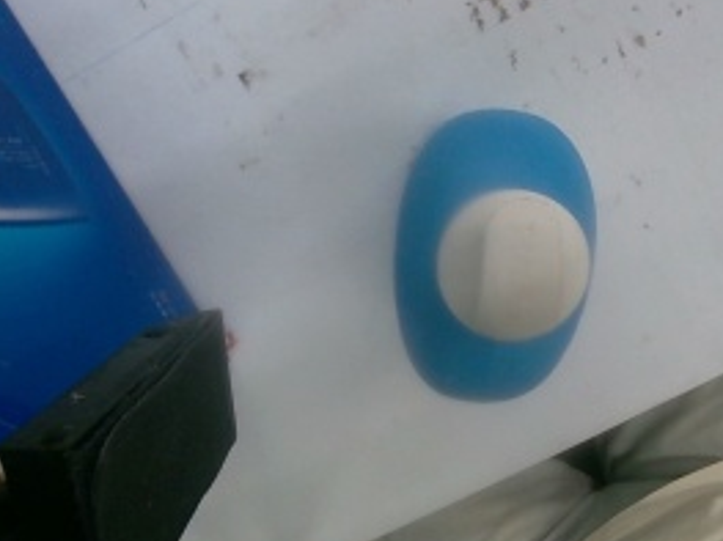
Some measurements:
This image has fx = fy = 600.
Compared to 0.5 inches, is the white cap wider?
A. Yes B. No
A
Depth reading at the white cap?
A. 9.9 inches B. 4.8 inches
B
